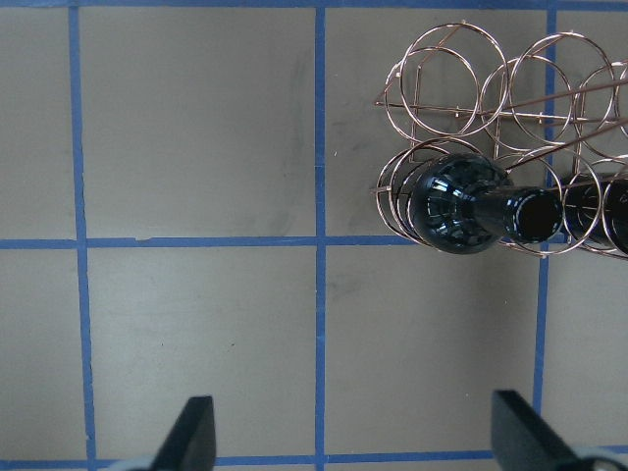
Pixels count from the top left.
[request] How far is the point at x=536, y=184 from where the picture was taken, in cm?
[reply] 47.5 cm
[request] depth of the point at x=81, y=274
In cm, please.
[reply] 46.7 cm
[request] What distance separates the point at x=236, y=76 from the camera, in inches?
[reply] 17.9 in
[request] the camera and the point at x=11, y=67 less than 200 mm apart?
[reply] No
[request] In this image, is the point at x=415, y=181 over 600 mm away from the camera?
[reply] No
